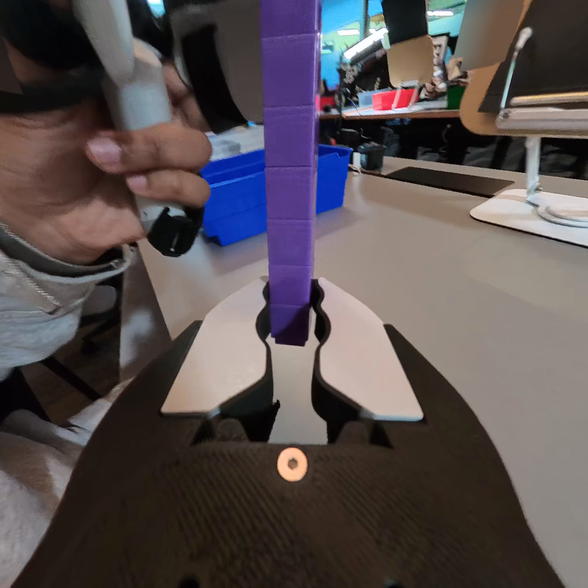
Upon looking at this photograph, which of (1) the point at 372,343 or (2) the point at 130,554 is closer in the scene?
(2) the point at 130,554

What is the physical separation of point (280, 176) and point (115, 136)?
0.279 feet

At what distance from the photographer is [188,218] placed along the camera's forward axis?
0.530 feet

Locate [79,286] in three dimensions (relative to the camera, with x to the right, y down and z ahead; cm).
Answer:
(-15.9, -0.5, 18.3)

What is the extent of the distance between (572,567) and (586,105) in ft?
1.332

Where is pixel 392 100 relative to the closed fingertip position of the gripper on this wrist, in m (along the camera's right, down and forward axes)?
(0.758, -1.475, 1.748)

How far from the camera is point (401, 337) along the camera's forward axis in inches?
3.55

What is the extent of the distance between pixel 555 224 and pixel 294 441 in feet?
1.528

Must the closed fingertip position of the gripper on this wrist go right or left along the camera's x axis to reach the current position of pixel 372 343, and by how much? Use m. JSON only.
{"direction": "right", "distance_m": 0.028}

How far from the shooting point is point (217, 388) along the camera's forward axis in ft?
0.229

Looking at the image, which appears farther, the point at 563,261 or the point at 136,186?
the point at 563,261

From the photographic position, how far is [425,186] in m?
0.546

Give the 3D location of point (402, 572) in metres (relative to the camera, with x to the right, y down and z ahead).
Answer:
(0.017, 0.043, 0.038)

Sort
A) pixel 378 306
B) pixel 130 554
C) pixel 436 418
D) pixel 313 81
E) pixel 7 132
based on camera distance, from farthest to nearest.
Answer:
pixel 378 306 > pixel 7 132 > pixel 313 81 > pixel 436 418 > pixel 130 554

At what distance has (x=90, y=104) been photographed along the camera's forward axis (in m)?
0.118

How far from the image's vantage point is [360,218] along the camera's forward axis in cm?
46.1

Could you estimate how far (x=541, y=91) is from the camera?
0.290 metres

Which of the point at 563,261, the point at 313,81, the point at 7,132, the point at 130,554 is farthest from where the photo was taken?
the point at 563,261

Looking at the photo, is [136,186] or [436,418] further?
[136,186]

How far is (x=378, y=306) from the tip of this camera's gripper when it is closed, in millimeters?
163

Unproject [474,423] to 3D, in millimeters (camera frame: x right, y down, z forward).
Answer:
(46, 33, 63)

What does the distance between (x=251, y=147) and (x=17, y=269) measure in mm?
893

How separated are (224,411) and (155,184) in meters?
0.130

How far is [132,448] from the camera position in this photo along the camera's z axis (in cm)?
5.6

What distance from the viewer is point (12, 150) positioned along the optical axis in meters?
0.114

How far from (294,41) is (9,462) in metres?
0.365

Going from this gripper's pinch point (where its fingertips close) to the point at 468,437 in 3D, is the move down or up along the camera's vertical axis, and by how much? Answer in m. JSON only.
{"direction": "down", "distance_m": 0.042}
